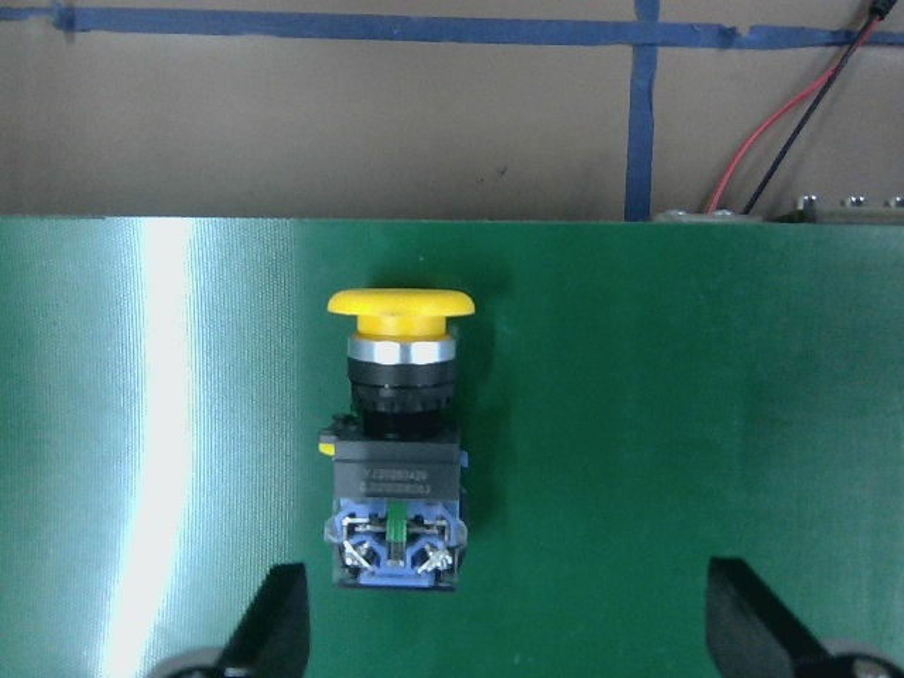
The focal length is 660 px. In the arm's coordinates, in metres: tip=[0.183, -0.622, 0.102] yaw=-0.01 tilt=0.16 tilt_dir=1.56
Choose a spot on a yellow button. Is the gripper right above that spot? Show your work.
Yellow button: at (396, 452)
Where the gripper would land: (495, 537)
Error right in the image ≈ -0.027 m
Error up in the image ≈ 0.029 m
Image right, in the arm's axes = (cos(yaw), sin(yaw)) = (cos(-0.01), sin(-0.01)) = (1.000, -0.010)
Image up, in the arm's axes = (-sin(yaw), cos(yaw)) = (0.010, 1.000)
Move = error right * image right + error up * image up = -0.027 * (1.000, -0.010) + 0.029 * (0.010, 1.000) = (-0.027, 0.029) m
Target = tip + move = (0.183, -0.622) + (-0.027, 0.029) = (0.156, -0.593) m
Distance to move = sqrt((-0.027)^2 + 0.029^2) = 0.040 m
Lined up (within 0.02 m)? 0.040 >= 0.02, so no
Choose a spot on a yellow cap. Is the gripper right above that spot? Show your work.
Yellow cap: at (399, 301)
Where the gripper would land: (495, 537)
Error right in the image ≈ -0.026 m
Error up in the image ≈ 0.070 m
Image right, in the arm's axes = (cos(yaw), sin(yaw)) = (cos(-0.01), sin(-0.01)) = (1.000, -0.010)
Image up, in the arm's axes = (-sin(yaw), cos(yaw)) = (0.010, 1.000)
Move = error right * image right + error up * image up = -0.026 * (1.000, -0.010) + 0.070 * (0.010, 1.000) = (-0.025, 0.070) m
Target = tip + move = (0.183, -0.622) + (-0.025, 0.070) = (0.158, -0.552) m
Distance to move = sqrt((-0.025)^2 + 0.070^2) = 0.074 m
Lined up (within 0.02 m)? 0.074 >= 0.02, so no
